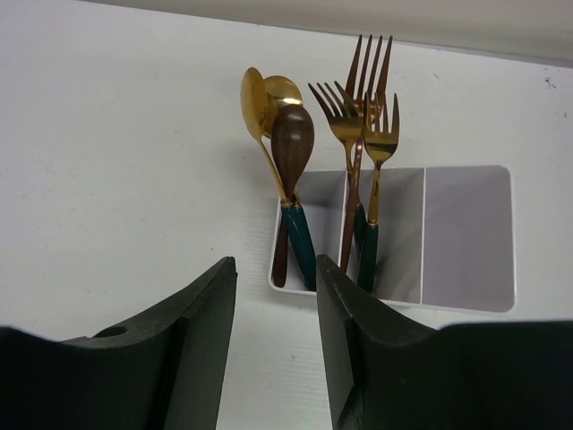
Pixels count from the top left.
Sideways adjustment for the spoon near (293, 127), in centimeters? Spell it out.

Right one centimetre.

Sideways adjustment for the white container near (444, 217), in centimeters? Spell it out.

Right fourteen centimetres.

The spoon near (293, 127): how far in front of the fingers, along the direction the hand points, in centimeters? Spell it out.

Thirteen centimetres.

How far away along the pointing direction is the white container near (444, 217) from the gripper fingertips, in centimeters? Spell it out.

Eleven centimetres.

